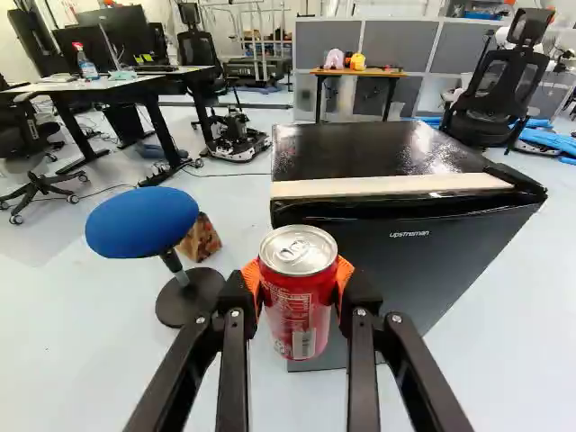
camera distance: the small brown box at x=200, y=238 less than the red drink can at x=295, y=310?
no
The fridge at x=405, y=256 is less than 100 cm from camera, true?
yes
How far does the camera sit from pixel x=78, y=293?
109.7 cm
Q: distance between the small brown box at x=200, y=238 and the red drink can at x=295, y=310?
115.1 cm
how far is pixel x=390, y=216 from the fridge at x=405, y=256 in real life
11.5 cm
